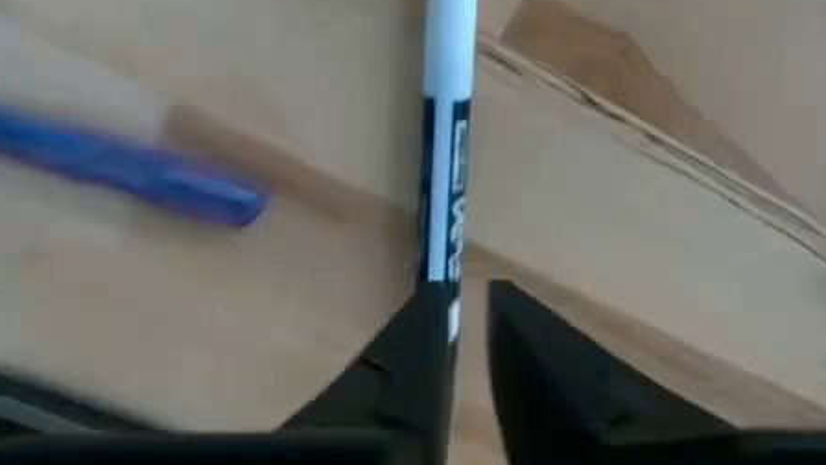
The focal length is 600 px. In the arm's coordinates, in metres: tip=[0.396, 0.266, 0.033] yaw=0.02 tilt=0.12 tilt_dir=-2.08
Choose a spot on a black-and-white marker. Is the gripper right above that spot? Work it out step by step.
Black-and-white marker: pixel (450, 109)
Where the gripper would land: (467, 231)
Offset right in the picture ≈ -0.005 m
Offset up in the picture ≈ 0.028 m
Picture right, in the arm's axes = (cos(yaw), sin(yaw)) = (cos(0.02), sin(0.02)) = (1.000, 0.020)
Picture up, in the arm's axes = (-sin(yaw), cos(yaw)) = (-0.020, 1.000)
Move = offset right × picture right + offset up × picture up = -0.005 × (1.000, 0.020) + 0.028 × (-0.020, 1.000) = (-0.006, 0.028) m
Target = tip + move = (0.396, 0.266) + (-0.006, 0.028) = (0.390, 0.294) m
Distance to move = √((-0.006)² + 0.028²) = 0.029 m
Lined up (within 0.02 m)? 0.029 ≥ 0.02, so no
